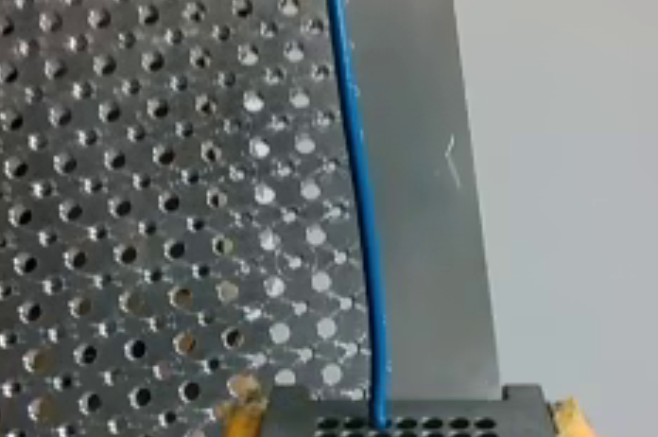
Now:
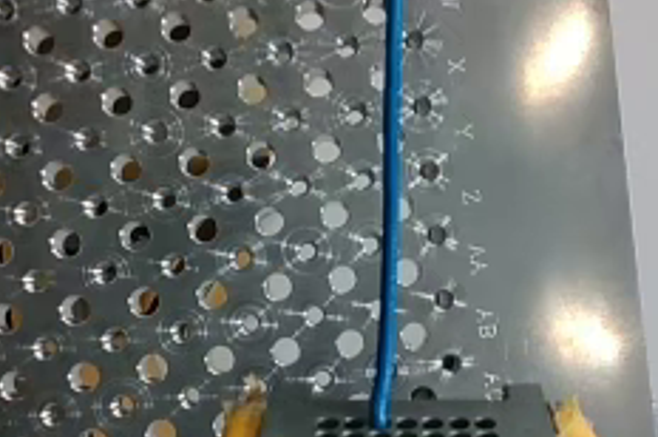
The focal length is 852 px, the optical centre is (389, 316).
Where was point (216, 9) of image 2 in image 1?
[208, 282]
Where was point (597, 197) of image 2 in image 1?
hidden
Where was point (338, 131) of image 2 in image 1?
[294, 367]
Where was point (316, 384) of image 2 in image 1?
out of view
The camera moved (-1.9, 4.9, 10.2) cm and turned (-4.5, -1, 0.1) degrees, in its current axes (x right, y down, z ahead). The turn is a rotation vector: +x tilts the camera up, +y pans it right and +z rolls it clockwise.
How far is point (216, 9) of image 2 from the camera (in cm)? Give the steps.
In image 1: (208, 282)
Lens distortion: small
With the camera's turn undone = (208, 282) rotated by (4.5, 1, -0.1) degrees = (222, 215)
Parallax in y = 215 - 9 = 206 px
Pixels from centre = 215 - 316 = -101 px
Depth = (focal length · move down - pixels from centre · move ahead) / parallax = (852 · 4.9 - (-101) · 10.2) / 206 = (4174.8 - (-1030.2)) / 206 = 5205 / 206 = 25.3 cm
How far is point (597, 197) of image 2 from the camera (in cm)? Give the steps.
In image 1: hidden, so can't triangulate
Estimated depth ≈ 26.7 cm
